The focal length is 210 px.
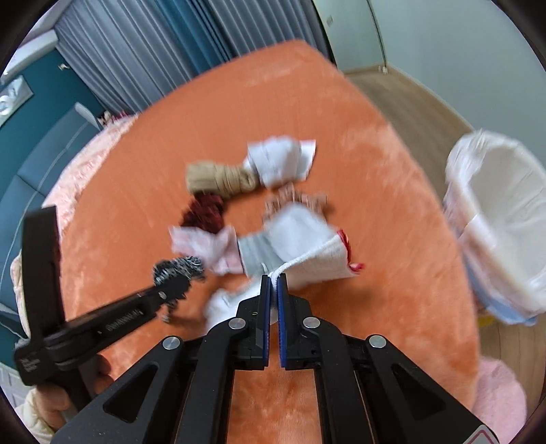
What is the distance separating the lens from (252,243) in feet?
0.746

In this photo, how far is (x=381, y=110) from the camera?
104.3 centimetres

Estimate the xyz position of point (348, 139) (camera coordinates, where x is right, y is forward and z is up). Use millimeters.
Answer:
(112, 285, 135)

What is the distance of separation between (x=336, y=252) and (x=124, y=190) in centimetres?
66.1

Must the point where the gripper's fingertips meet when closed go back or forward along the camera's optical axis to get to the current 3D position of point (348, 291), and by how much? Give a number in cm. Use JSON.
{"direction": "forward", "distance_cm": 5.1}

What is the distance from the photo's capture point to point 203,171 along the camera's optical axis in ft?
0.925

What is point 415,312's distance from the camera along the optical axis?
0.146 m

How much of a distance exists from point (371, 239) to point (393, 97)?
4.831 ft

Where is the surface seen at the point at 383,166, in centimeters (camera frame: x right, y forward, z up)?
(14.1, 24.1, 8.2)

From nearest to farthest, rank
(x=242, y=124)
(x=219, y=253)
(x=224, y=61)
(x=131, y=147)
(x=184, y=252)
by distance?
(x=219, y=253), (x=184, y=252), (x=242, y=124), (x=131, y=147), (x=224, y=61)

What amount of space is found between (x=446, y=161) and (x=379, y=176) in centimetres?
88.1

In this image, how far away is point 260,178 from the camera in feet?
0.899

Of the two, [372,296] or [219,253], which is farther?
[219,253]

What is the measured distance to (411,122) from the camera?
91.3 centimetres

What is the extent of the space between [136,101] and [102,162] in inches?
42.70

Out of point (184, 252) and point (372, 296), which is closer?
point (372, 296)

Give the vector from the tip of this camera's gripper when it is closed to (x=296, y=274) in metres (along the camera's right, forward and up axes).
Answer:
(0.014, 0.011, 0.006)

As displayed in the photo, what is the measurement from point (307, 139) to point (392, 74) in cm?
181.9

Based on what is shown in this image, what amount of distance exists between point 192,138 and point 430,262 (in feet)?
1.871

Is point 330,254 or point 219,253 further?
point 219,253

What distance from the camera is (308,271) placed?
5.47 inches

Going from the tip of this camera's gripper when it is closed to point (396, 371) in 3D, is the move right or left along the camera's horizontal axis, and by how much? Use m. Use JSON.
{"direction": "right", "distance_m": 0.043}

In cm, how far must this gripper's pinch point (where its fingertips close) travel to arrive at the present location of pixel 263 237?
10.1

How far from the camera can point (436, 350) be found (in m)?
0.120

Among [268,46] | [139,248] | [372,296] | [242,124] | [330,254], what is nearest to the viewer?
[330,254]

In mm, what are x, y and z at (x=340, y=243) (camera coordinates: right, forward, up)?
(42, 128, -8)

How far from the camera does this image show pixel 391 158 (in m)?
0.244
